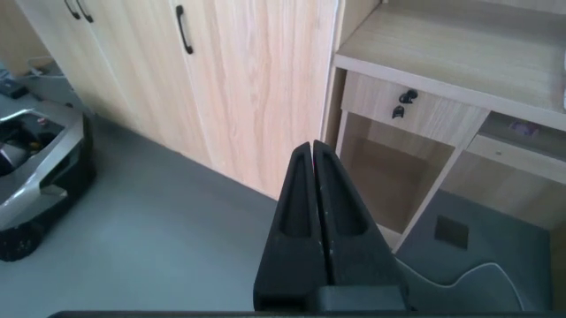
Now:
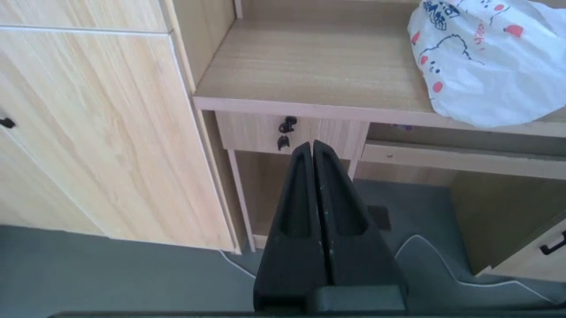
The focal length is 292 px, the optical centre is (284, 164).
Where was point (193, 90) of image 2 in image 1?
[336, 49]
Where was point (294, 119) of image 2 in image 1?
[416, 93]
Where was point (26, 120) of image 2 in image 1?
[201, 50]
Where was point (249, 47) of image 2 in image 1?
[389, 27]
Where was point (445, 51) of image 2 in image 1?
out of view
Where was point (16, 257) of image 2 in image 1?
[145, 163]
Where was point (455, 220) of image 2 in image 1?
[549, 265]
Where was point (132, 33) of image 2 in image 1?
out of view
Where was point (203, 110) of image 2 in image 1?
[337, 68]
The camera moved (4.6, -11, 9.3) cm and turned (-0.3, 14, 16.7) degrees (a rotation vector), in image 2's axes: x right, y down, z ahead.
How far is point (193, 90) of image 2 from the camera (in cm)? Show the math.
In image 1: (336, 49)
Lens distortion: small
With the camera's turn undone = (336, 49) rotated by (0.3, -14, -16.7) degrees = (230, 47)
Shift in y = 47 - 90 = -43 px
Pixels from centre = 47 - 164 = -117 px
Depth = (focal length × move down - pixels from centre × move ahead) / shift = (292 × (-11) - (-117) × 9.3) / (-43) = (-3212 - (-1088.1)) / (-43) = -2123.9 / (-43) = 49.4 cm
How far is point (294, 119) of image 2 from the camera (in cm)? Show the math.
In image 1: (416, 93)
Lens distortion: small
With the camera's turn undone = (416, 93) rotated by (0.3, -14, -16.7) degrees = (314, 73)
Shift in y = 73 - 119 = -46 px
Pixels from centre = 73 - 164 = -91 px
Depth = (focal length × move down - pixels from centre × move ahead) / shift = (292 × (-11) - (-91) × 9.3) / (-46) = (-3212 - (-846.3)) / (-46) = -2365.7 / (-46) = 51.4 cm
